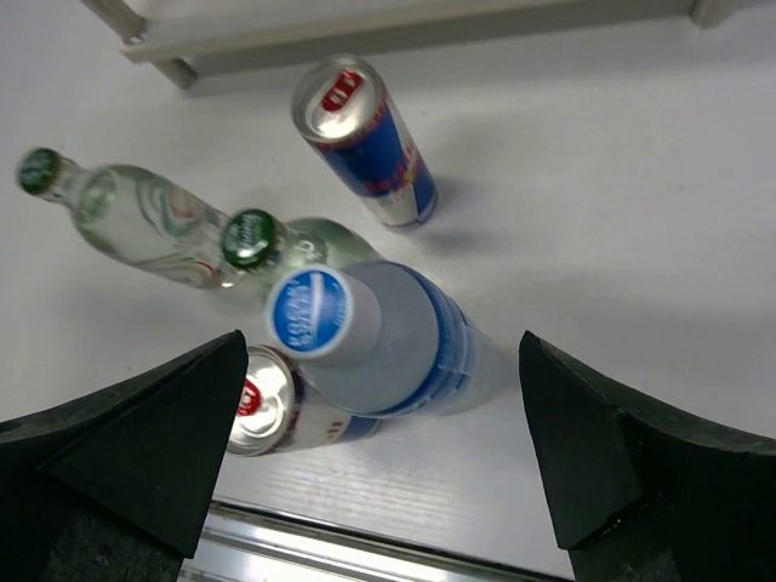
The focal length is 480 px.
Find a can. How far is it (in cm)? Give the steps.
Pixel: (346, 115)
Edges: (337, 173), (399, 116)
Size in the image = sqrt((399 - 337)**2 + (173 - 116)**2) = 84 px
True size ~ 4.6 cm
Depth = focal length * true size / size in the image = 480 * 4.6 / 84 = 26.3 cm
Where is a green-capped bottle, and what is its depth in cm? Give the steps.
Pixel: (130, 212)
Edges: (109, 256), (147, 171)
Size in the image = sqrt((147 - 109)**2 + (256 - 171)**2) = 93 px
True size ~ 6.0 cm
Depth = focal length * true size / size in the image = 480 * 6.0 / 93 = 31.0 cm
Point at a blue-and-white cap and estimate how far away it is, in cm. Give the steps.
Pixel: (321, 314)
Edges: (267, 305), (380, 324)
Size in the image = sqrt((380 - 267)**2 + (324 - 305)**2) = 115 px
True size ~ 3.5 cm
Depth = focal length * true size / size in the image = 480 * 3.5 / 115 = 14.6 cm
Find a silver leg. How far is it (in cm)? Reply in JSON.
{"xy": [125, 21], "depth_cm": 40.1}
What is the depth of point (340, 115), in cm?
24.5
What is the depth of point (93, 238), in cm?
29.1
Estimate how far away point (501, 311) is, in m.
0.328
